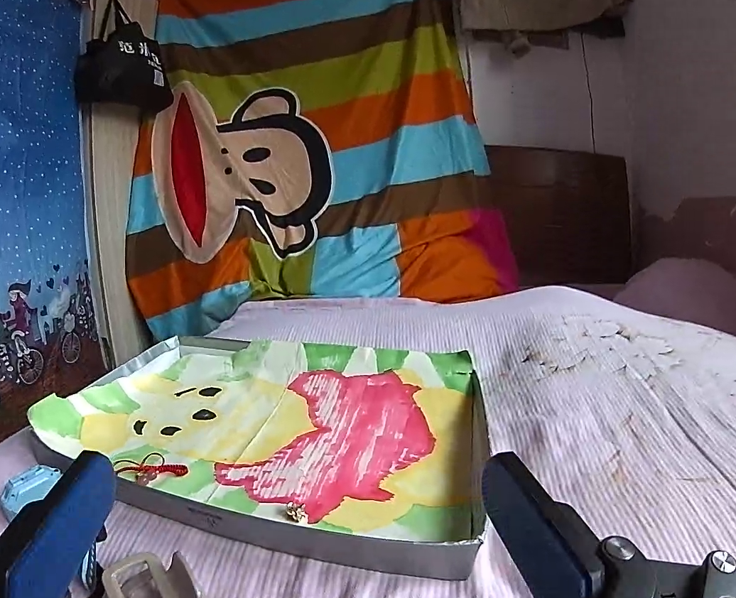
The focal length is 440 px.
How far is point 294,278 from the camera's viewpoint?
1382 mm

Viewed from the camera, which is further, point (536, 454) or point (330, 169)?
point (330, 169)

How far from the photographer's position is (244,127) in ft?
5.00

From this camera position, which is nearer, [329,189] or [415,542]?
[415,542]

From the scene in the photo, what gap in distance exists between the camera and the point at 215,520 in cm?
23.0

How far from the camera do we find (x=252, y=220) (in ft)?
4.61

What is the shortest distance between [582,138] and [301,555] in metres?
1.83

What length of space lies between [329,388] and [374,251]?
0.99 metres

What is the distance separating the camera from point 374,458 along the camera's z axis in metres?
0.34

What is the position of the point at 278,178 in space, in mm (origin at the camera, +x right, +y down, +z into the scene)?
(-316, -442, 1530)

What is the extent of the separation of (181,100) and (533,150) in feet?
4.49

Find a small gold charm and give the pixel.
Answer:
(294,513)

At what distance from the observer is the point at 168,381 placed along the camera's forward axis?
44.1 centimetres

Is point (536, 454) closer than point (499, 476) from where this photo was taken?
No

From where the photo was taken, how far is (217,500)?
0.27 meters

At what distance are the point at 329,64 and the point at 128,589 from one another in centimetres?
175.6

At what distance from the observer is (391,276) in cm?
133.1

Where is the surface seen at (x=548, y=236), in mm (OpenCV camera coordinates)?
(725, -255, 1628)
